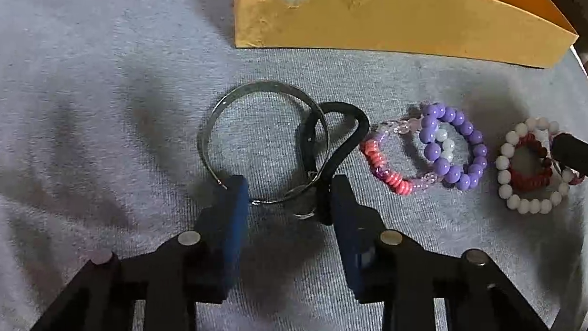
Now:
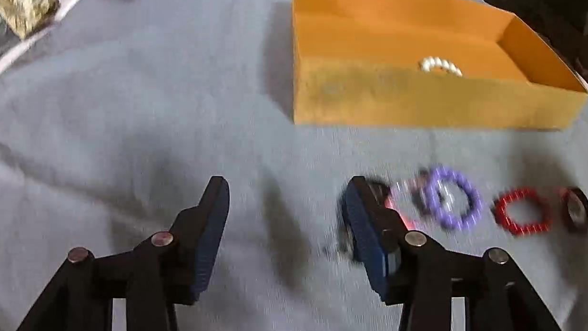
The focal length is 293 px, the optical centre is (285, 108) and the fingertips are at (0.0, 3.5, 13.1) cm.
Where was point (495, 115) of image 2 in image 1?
[483, 44]
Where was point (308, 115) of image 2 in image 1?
[255, 35]
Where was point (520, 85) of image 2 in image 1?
[509, 11]
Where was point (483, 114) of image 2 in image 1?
[471, 42]
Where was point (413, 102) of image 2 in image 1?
[395, 18]
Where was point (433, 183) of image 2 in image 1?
[428, 125]
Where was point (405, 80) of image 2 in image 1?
out of view
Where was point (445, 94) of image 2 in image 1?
[432, 9]
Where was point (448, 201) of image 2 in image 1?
[448, 148]
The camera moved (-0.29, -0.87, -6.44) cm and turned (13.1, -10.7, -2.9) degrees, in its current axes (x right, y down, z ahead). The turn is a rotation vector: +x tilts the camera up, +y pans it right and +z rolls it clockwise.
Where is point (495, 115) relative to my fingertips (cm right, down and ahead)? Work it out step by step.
In image 1: (483, 44)
Lens distortion: large, but it has little effect on this depth
Without the rotation = (483, 44) rotated by (-13.1, 10.7, 2.9) degrees = (571, 120)
Parallax in x = 571 - 495 = 76 px
Pixels from centre = 571 - 285 = 286 px
Depth = (focal length × move right - pixels from centre × move ahead) / parallax = (293 × (-0.29) - 286 × (-6.44)) / 76 = (-84.97 - (-1841.84)) / 76 = 1756.87 / 76 = 23.1 cm
Right of the camera ≈ 20.4 cm
Down from the camera ≈ 0.7 cm
From the fingertips = (right, down, depth) - fingertips = (20.4, 0.7, 23.1) - (0.0, 3.5, 13.1) = (20.4, -2.8, 10.0) cm
Would the fingertips close on that exact spot? no
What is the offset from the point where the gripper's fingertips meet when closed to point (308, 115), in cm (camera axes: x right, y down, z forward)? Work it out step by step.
In image 1: (255, 35)
Lens distortion: too large to triangulate
Depth by eye ≈ 23.1 cm
Right of the camera = (x - centre x) × depth / focal length = (308 - 285) × 23.1 / 293 = 1.8 cm
Down from the camera = (y - centre y) × depth / focal length = (115 - 108) × 23.1 / 293 = 0.6 cm
From the fingertips = (right, down, depth) - fingertips = (1.8, 0.6, 23.1) - (0.0, 3.5, 13.1) = (1.8, -2.9, 10.0) cm
Would the fingertips close on that exact spot? no
